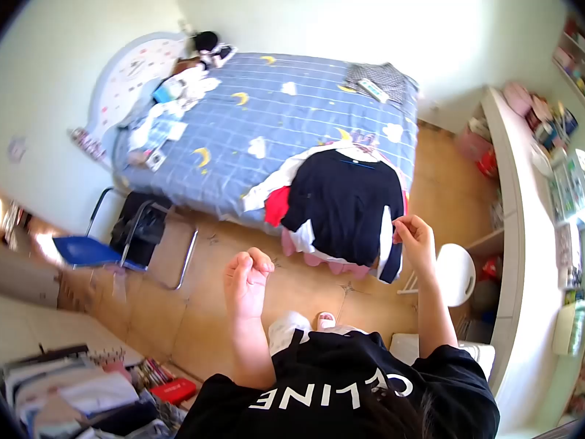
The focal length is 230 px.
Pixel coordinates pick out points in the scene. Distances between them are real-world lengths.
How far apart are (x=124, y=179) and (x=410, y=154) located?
1.90 meters

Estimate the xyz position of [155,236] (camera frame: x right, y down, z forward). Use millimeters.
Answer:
(-816, 97, 1164)

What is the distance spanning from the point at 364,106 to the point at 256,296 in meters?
1.36

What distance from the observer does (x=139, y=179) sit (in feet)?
4.12

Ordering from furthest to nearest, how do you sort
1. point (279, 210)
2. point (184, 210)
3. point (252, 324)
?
point (184, 210) → point (279, 210) → point (252, 324)

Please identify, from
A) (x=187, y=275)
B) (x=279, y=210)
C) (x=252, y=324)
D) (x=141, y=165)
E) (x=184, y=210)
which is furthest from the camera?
(x=184, y=210)

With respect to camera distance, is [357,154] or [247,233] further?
[247,233]

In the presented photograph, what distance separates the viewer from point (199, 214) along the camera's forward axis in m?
1.66

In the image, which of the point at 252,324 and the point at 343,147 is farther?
the point at 343,147

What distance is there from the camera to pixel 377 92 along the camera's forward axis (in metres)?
1.29

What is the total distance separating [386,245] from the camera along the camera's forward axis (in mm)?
946

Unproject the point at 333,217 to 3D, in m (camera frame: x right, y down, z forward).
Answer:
(0.186, -0.009, 1.018)

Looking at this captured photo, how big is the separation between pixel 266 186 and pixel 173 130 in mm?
885

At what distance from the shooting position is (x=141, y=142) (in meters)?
1.24

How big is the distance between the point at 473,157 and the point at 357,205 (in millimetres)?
1673

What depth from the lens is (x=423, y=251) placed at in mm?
350

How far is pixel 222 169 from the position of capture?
47.61 inches

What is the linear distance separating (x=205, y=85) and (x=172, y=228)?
1195mm

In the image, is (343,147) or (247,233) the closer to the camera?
(343,147)

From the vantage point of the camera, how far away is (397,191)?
1039mm

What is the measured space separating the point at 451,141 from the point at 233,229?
2014mm

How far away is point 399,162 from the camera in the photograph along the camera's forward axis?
3.665ft

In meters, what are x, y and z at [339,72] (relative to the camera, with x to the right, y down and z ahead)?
(0.341, -1.084, 1.382)
